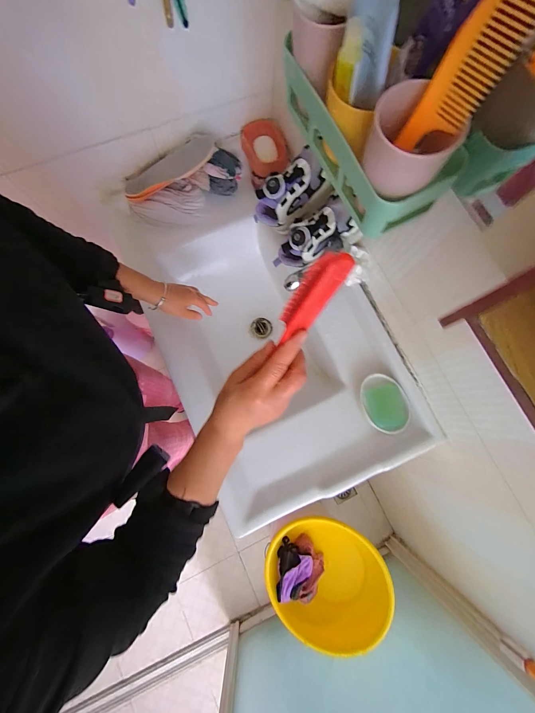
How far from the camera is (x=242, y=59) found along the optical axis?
552mm

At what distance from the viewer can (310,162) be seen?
0.500 meters

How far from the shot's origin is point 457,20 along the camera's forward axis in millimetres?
216

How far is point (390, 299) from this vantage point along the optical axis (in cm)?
53.8

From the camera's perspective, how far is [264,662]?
115.9cm

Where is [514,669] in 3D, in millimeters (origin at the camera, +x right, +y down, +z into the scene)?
(536, 679, 597)

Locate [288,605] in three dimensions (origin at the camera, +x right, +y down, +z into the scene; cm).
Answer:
(6.8, 78.9, 87.3)

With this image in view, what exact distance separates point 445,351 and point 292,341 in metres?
0.318

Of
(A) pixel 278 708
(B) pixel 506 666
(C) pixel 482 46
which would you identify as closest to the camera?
(C) pixel 482 46

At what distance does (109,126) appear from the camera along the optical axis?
55.3 cm

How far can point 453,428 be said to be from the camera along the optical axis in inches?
20.57

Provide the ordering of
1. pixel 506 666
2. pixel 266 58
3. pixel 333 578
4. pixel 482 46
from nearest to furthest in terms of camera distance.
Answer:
pixel 482 46 < pixel 266 58 < pixel 506 666 < pixel 333 578

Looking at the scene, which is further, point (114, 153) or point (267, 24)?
point (114, 153)

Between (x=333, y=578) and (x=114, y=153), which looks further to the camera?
(x=333, y=578)

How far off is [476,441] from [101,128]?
36.28 inches

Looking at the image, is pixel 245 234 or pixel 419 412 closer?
pixel 419 412

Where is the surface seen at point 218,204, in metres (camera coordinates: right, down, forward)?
(-0.119, -0.366, 0.664)

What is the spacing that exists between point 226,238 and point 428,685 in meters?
1.482

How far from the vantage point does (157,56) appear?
0.482m

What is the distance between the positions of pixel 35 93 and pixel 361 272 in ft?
2.235

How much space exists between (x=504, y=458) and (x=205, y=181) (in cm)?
79.1

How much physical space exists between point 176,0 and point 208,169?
0.264m

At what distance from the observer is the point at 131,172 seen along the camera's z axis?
0.653 metres
